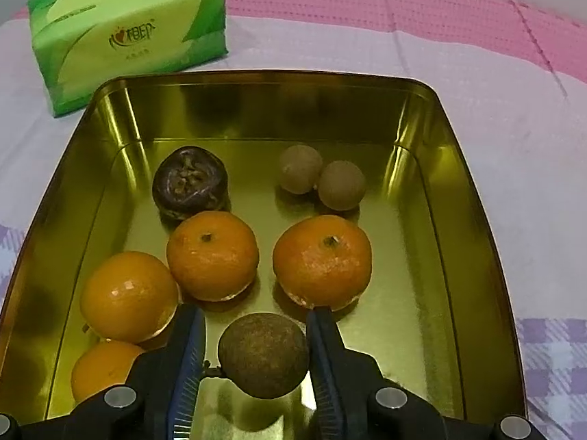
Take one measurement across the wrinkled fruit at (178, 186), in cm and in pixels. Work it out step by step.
Actual size ≈ 3.8 cm
Opposite edges: (152, 196), (226, 171)
Apparent size = √((226 − 152)² + (196 − 171)²) = 78 px
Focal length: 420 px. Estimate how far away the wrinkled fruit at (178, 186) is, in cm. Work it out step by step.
Distance from the camera = focal length × actual size / apparent size = 420 × 3.8 / 78 = 20.5 cm
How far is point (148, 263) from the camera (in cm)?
16.0
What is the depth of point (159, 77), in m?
0.209
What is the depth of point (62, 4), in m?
0.244
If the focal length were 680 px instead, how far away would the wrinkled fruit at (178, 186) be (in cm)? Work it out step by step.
Distance from the camera = focal length × actual size / apparent size = 680 × 3.8 / 78 = 33.1 cm
